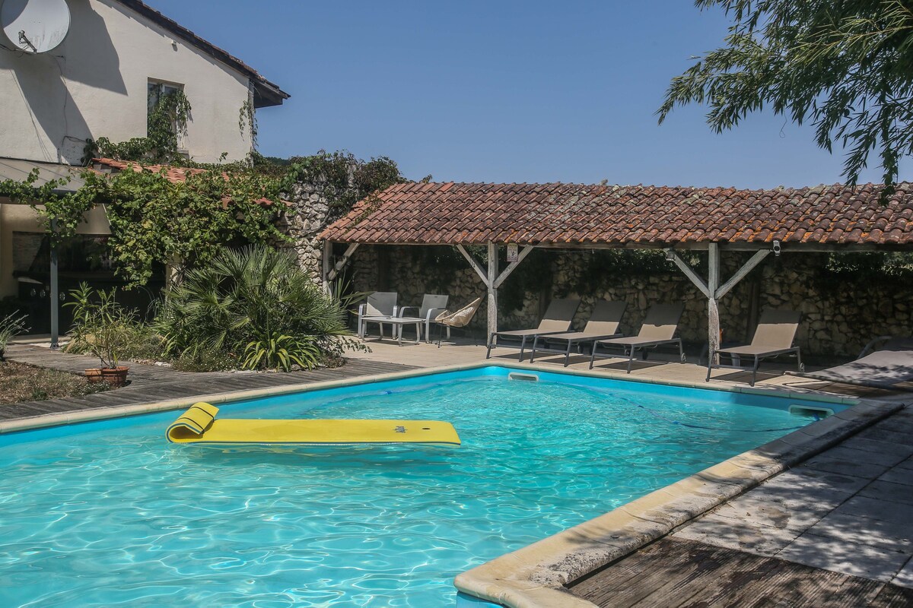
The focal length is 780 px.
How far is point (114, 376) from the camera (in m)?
9.46
